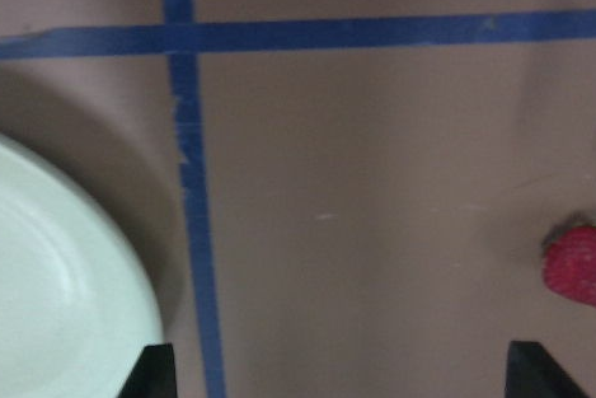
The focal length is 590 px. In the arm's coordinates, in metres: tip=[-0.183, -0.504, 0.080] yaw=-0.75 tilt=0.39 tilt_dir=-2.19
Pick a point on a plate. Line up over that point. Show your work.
Plate: pixel (20, 315)
Spot straight below the gripper: (318, 197)
Offset right in the image ≈ -0.123 m
Offset up in the image ≈ -0.047 m
Image right, in the arm's axes = (cos(yaw), sin(yaw)) = (cos(-0.75), sin(-0.75)) = (0.732, -0.682)
Image up, in the arm's axes = (-sin(yaw), cos(yaw)) = (0.682, 0.732)
Move = offset right · image right + offset up · image up = -0.123 · (0.732, -0.682) + (-0.047) · (0.682, 0.732) = (-0.122, 0.049) m
Target = tip + move = (-0.183, -0.504) + (-0.122, 0.049) = (-0.305, -0.455) m
Length of the move = √((-0.122)² + 0.049²) = 0.131 m
Lined up already (within 0.02 m)? 0.131 ≥ 0.02, so no
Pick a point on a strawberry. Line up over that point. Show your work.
Strawberry: pixel (585, 271)
Spot straight below the gripper: (318, 197)
Offset right in the image ≈ 0.100 m
Offset up in the image ≈ -0.025 m
Image right, in the arm's axes = (cos(yaw), sin(yaw)) = (cos(-0.75), sin(-0.75)) = (0.732, -0.682)
Image up, in the arm's axes = (-sin(yaw), cos(yaw)) = (0.682, 0.732)
Move = offset right · image right + offset up · image up = 0.100 · (0.732, -0.682) + (-0.025) · (0.682, 0.732) = (0.056, -0.087) m
Target = tip + move = (-0.183, -0.504) + (0.056, -0.087) = (-0.127, -0.591) m
Length of the move = √(0.056² + (-0.087)²) = 0.103 m
Lined up already (within 0.02 m)? 0.103 ≥ 0.02, so no
